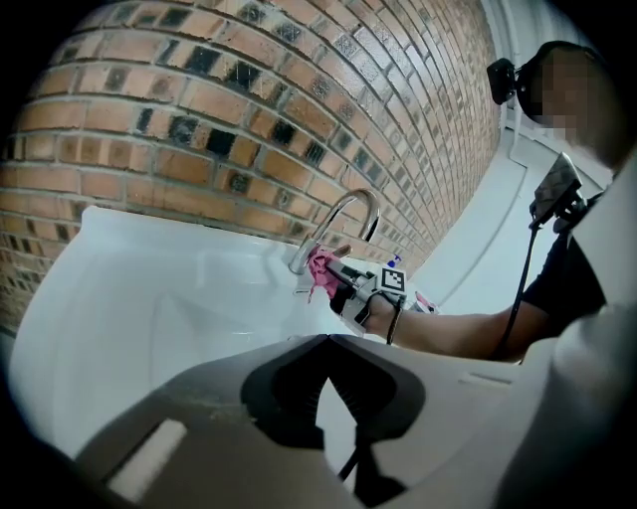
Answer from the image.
Report the depth value at pixel [257, 136].
A) 0.217 metres
B) 0.070 metres
C) 0.123 metres
A
Camera distance of pixel [397, 273]?
A) 0.307 metres
B) 0.157 metres
C) 0.041 metres
D) 0.080 metres
A
Is pixel [329, 285] nearer than 0.19 metres to the camera or not?
A) Yes
B) No
B
Judging from the image, how far is pixel [394, 322] from pixel [257, 136]?
A) 0.241 metres
B) 0.431 metres
B
